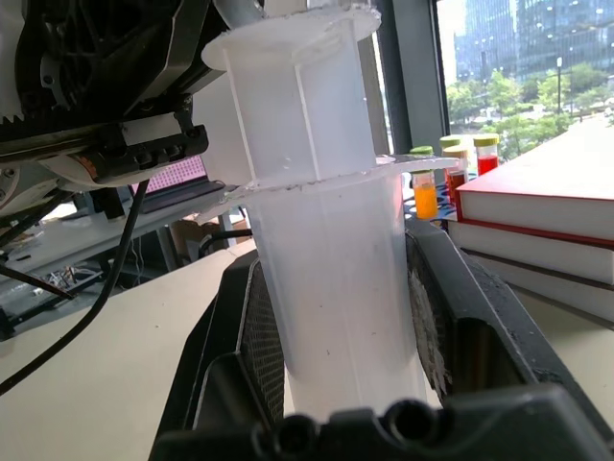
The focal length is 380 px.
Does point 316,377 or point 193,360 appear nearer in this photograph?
point 193,360

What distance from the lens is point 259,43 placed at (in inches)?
2.71

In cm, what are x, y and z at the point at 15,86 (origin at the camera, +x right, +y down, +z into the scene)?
(-10.0, -4.9, 13.1)

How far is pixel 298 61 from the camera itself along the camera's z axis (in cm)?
7.0

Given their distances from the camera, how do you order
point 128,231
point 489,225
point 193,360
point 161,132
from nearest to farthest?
point 193,360
point 161,132
point 128,231
point 489,225

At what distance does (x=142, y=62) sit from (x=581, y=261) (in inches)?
13.00

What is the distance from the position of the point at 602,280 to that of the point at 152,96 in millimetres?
330

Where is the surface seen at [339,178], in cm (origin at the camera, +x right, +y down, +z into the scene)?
(0.7, -0.9, 7.1)

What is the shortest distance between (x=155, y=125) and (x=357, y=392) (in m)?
0.10

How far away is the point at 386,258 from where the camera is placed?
3.11 inches

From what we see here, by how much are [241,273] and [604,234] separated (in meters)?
0.30

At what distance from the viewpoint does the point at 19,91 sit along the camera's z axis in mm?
130

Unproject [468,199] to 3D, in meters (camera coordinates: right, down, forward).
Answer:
(0.162, -0.028, 0.366)

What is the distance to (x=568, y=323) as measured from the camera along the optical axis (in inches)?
12.37

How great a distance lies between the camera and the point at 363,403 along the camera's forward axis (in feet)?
0.29

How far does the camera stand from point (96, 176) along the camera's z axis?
0.12 m

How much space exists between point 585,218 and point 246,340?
30.7 cm

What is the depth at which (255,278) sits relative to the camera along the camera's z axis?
8.4 centimetres

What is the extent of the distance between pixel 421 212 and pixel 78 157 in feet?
1.52

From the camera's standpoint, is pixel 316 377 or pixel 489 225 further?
pixel 489 225

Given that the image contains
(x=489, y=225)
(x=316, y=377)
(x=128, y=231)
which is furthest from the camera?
(x=489, y=225)

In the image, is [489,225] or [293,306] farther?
[489,225]

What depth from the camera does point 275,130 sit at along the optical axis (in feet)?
0.24
